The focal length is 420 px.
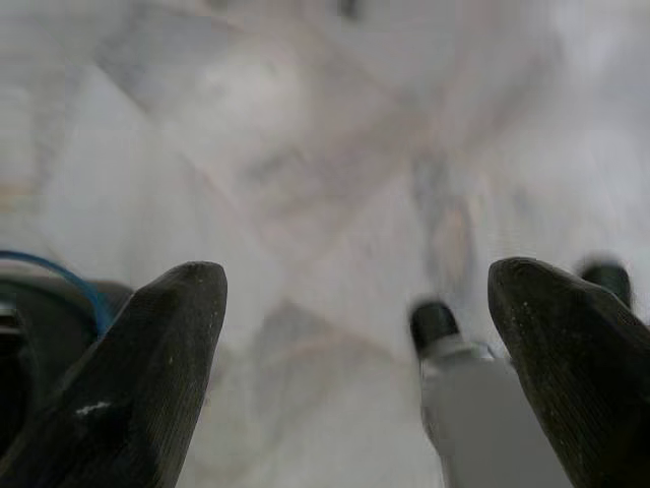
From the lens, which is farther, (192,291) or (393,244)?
(393,244)

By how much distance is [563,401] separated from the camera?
72 mm

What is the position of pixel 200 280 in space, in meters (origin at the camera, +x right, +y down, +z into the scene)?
(-0.027, 0.008, 0.085)

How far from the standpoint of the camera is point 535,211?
0.620 meters

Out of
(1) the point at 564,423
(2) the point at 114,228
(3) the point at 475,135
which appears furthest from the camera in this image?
(2) the point at 114,228

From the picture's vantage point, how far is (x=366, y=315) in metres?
0.663

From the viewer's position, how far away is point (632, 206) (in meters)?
0.596

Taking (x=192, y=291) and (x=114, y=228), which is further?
(x=114, y=228)

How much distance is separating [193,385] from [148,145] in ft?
2.723

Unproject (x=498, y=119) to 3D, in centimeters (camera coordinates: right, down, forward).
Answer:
(26.3, -19.0, 63.7)

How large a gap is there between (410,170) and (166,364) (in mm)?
628

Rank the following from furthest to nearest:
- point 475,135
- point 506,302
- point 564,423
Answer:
1. point 475,135
2. point 506,302
3. point 564,423

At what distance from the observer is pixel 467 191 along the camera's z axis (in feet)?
2.100

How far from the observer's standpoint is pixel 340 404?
66.9 centimetres

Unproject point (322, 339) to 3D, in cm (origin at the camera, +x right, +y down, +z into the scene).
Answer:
(-1.0, 15.9, 67.7)

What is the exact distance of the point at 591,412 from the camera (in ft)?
0.214

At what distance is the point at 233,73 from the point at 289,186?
273mm

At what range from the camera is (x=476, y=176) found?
0.638m

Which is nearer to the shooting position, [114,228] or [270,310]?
[270,310]

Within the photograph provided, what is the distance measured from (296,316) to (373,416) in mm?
202

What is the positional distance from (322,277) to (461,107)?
0.350 meters

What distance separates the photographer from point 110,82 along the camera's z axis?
0.834 meters

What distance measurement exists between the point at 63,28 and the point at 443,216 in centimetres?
85.7
